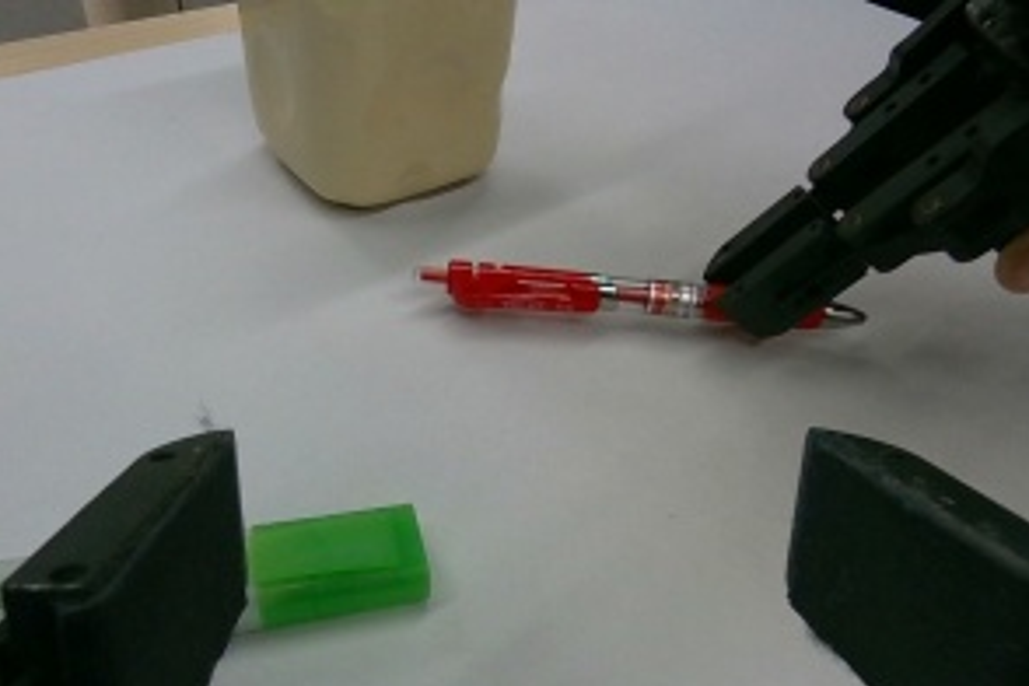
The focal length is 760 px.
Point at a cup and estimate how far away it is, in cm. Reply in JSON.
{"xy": [376, 89], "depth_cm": 25.3}
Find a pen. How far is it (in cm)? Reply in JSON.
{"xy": [540, 285], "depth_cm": 25.5}
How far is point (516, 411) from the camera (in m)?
0.231
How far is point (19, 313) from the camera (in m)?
0.245
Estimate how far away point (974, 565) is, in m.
0.070
